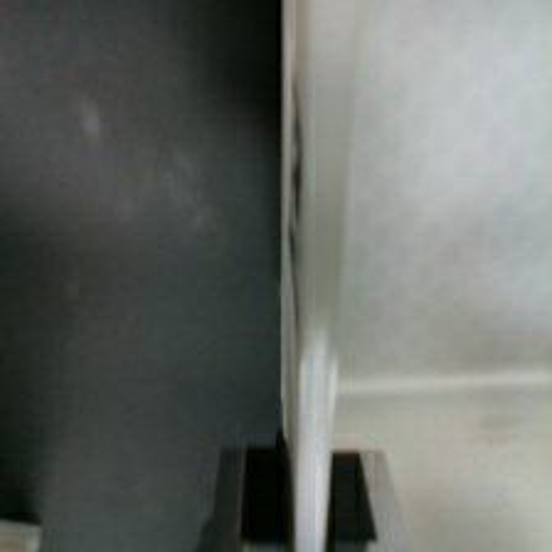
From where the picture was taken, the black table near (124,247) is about 9 cm away.
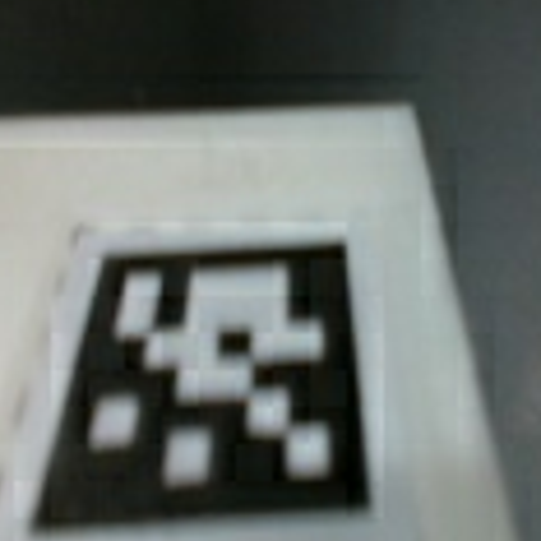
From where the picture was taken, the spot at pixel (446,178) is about 12 cm away.
